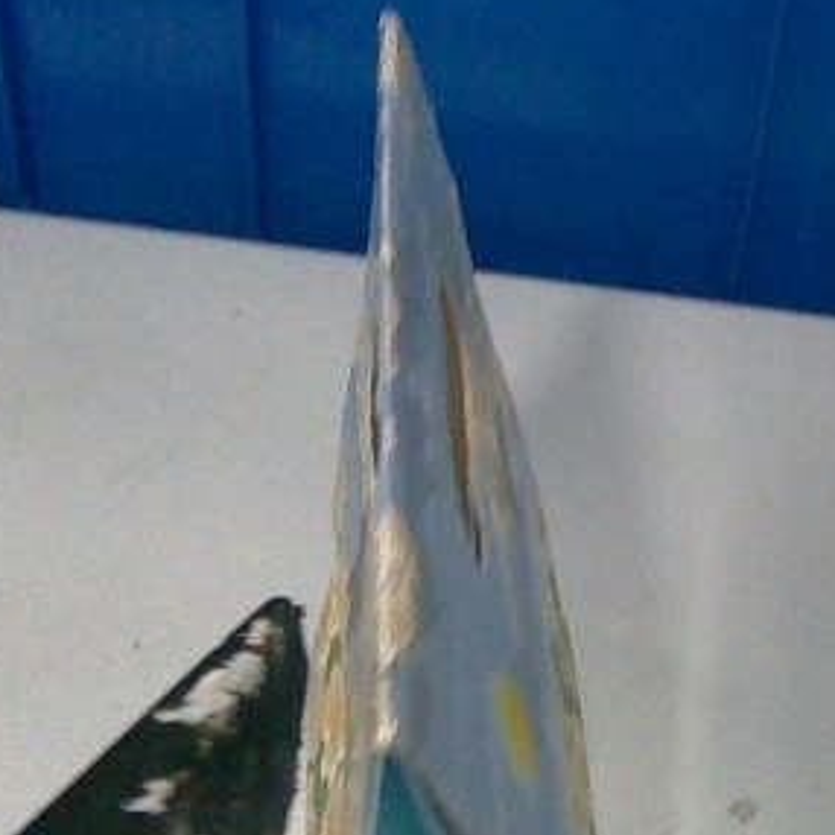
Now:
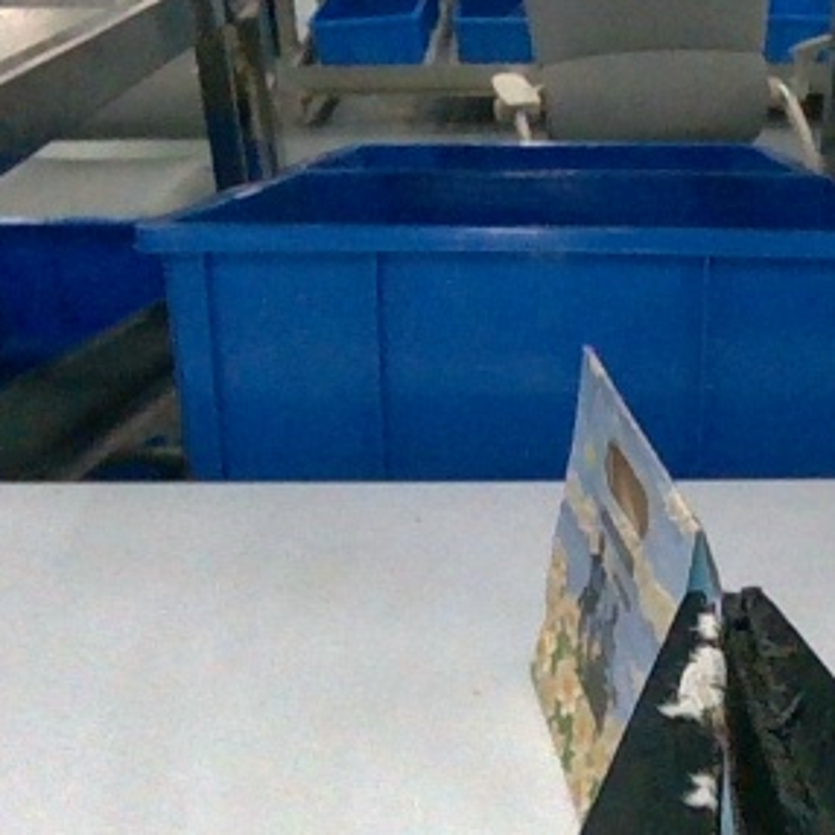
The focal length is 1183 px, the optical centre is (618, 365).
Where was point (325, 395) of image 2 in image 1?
[165, 85]
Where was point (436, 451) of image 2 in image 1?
[334, 194]
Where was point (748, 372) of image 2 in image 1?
out of view
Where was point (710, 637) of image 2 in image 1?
on the gripper
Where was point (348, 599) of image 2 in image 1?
[70, 441]
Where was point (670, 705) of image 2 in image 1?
on the gripper
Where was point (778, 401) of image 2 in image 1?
out of view
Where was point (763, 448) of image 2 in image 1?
out of view
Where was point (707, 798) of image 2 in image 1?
on the gripper
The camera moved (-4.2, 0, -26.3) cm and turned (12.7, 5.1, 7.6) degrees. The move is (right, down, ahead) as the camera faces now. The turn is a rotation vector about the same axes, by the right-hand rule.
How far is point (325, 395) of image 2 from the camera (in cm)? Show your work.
Same point in image 1: (165, 85)
Lens distortion: small
Corrected for the turn = (165, 85) rotated by (-12.7, -5.1, -7.6) degrees = (35, 416)
Parallax in x = 35 - 325 = -290 px
Pixels from centre = 35 - 618 = -583 px
Depth = (focal length · move right - pixels from centre · move ahead) / parallax = (1183 · (-4.2) - (-583) · (-26.3)) / (-290) = (-4968.6 - 15332.9) / (-290) = -20301.5 / (-290) = 70.0 cm
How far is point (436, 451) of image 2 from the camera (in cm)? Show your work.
Same point in image 1: (334, 194)
Lens distortion: small
Corrected for the turn = (334, 194) rotated by (-12.7, -5.1, -7.6) degrees = (218, 503)
Parallax in x = 218 - 436 = -218 px
Pixels from centre = 218 - 618 = -400 px
Depth = (focal length · move right - pixels from centre · move ahead) / parallax = (1183 · (-4.2) - (-400) · (-26.3)) / (-218) = (-4968.6 - 10520) / (-218) = -15488.6 / (-218) = 71.0 cm
